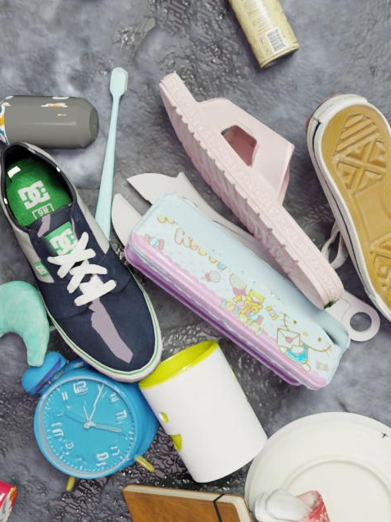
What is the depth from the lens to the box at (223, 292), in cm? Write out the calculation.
Edge pixels: (140, 218), (336, 369)
Real size across the line of sight ≈ 22.0 cm
Size in pixels = √((336 - 140)² + (369 - 218)²) = 247 px
Focal length ≈ 750 px
Distance = focal length × real size / size in pixels = 750 × 22.0 / 247 = 66.8 cm
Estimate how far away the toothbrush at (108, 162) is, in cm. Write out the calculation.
Edge pixels: (120, 67), (102, 230)
Real size across the line of sight ≈ 15.3 cm
Size in pixels = √((120 - 102)² + (230 - 67)²) = 164 px
Distance = focal length × real size / size in pixels = 750 × 15.3 / 164 = 70.0 cm
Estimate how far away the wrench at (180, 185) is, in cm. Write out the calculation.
Edge pixels: (112, 201), (379, 314)
Real size across the line of sight ≈ 27.0 cm
Size in pixels = √((379 - 112)² + (314 - 201)²) = 290 px
Distance = focal length × real size / size in pixels = 750 × 27.0 / 290 = 69.8 cm
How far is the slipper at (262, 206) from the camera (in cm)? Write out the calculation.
Edge pixels: (161, 79), (344, 292)
Real size across the line of sight ≈ 24.0 cm
Size in pixels = √((344 - 161)² + (292 - 79)²) = 281 px
Distance = focal length × real size / size in pixels = 750 × 24.0 / 281 = 64.1 cm
